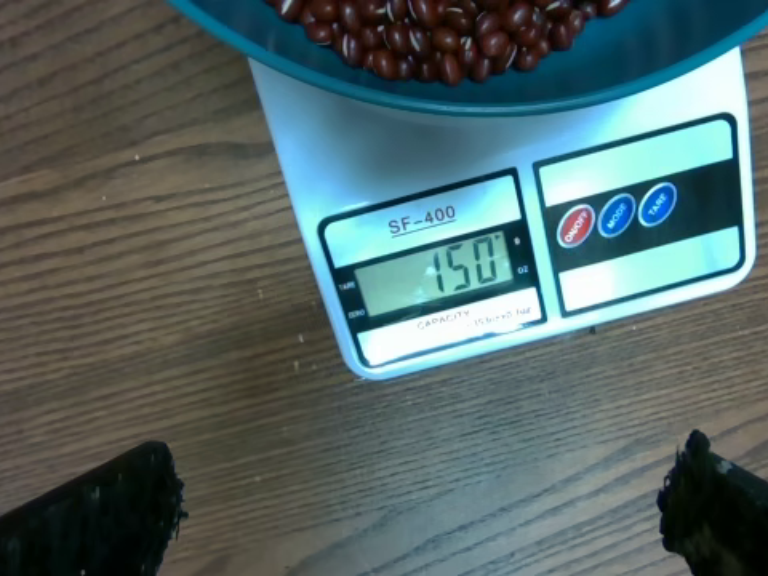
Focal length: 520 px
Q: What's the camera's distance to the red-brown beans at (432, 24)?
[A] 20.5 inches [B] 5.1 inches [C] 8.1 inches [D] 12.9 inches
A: B
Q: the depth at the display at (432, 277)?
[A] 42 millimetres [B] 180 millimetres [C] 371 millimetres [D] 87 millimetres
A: B
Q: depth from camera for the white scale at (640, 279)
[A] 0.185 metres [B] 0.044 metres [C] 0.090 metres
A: A
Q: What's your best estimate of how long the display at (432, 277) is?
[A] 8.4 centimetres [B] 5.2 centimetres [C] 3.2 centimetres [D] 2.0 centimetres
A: B
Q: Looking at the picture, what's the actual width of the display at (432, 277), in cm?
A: 1.7 centimetres
